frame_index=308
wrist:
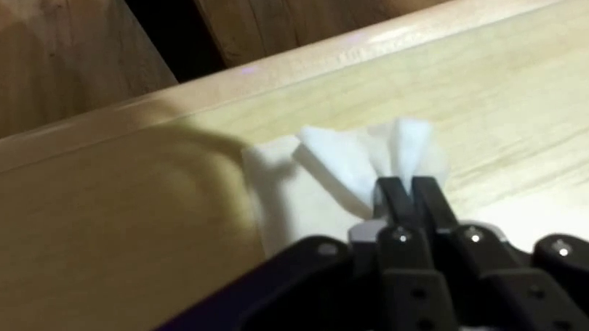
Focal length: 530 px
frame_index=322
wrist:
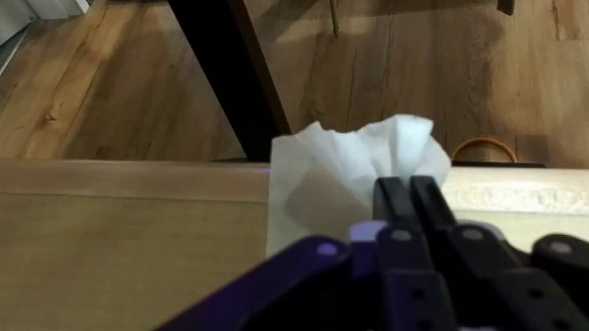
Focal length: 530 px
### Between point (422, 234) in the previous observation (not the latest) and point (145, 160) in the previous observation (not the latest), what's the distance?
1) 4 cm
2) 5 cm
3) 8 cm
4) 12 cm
4) 12 cm

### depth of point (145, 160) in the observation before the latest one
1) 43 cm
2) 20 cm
2) 20 cm

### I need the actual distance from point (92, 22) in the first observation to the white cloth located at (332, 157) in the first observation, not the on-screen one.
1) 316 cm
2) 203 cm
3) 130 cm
3) 130 cm

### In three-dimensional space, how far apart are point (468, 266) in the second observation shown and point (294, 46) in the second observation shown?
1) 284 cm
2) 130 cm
2) 130 cm

